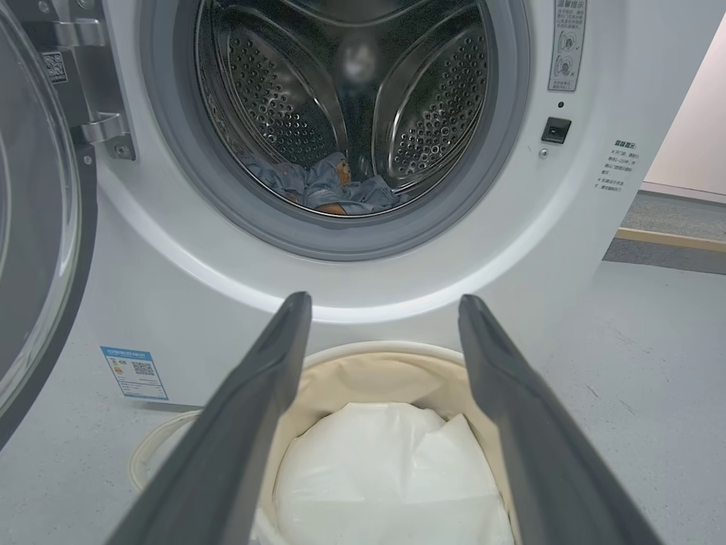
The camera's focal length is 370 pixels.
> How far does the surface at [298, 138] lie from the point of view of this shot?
69.4 cm
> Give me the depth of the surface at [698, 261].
107.4 cm
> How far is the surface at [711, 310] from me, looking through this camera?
91.6 cm
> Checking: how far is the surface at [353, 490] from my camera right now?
41.9 cm
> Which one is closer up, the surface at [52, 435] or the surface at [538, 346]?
the surface at [538, 346]
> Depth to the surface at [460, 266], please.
41.3 cm
